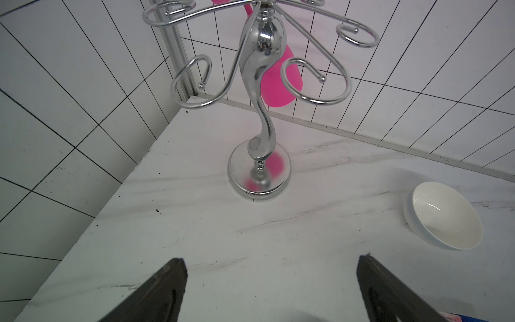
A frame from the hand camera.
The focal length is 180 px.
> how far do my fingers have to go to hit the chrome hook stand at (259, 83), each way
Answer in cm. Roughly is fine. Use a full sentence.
For the tool tip to get to the chrome hook stand at (259, 83), move it 1 centimetre left, 7 centimetres up and 19 centimetres forward.
